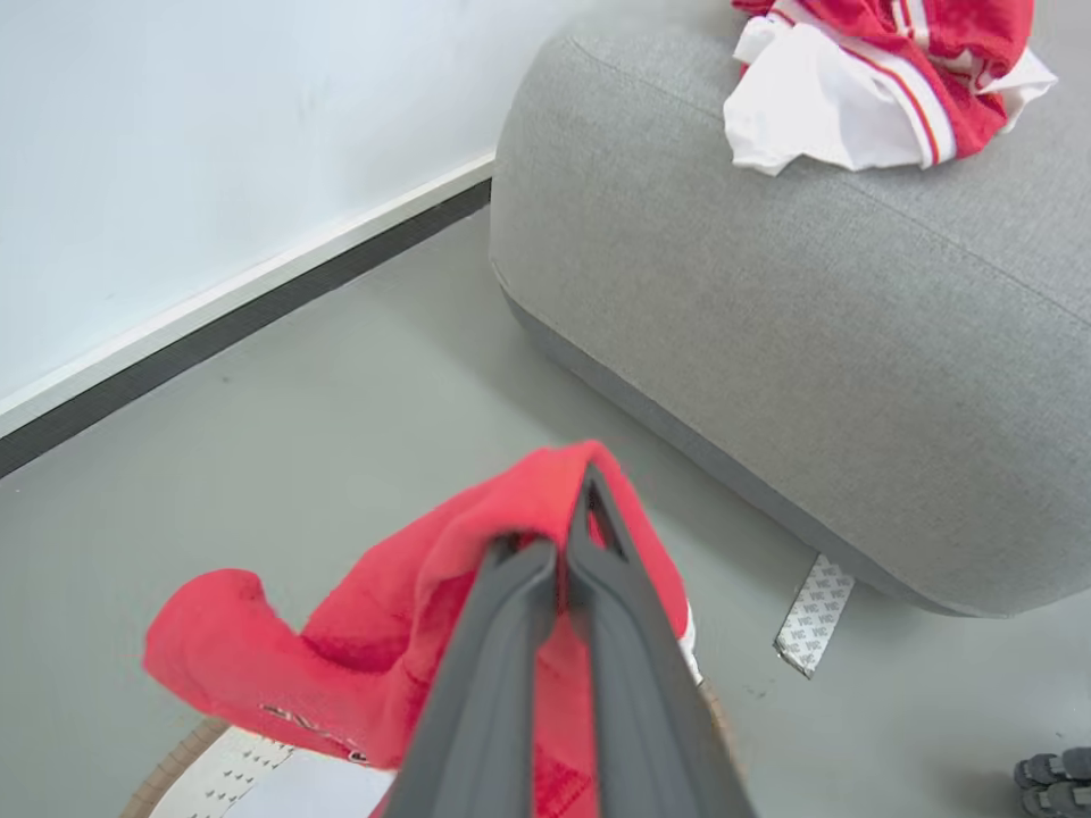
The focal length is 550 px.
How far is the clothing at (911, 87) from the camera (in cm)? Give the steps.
Actual span ≈ 16.9 cm
Edge pixels: (738, 87), (1050, 87)
Span in pixels = 1050 − 738 = 312 px
Depth = focal length × actual span / span in pixels = 550 × 16.9 / 312 = 29.8 cm
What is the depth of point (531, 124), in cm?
41.6
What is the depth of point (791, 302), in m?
0.345
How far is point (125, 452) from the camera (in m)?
0.517
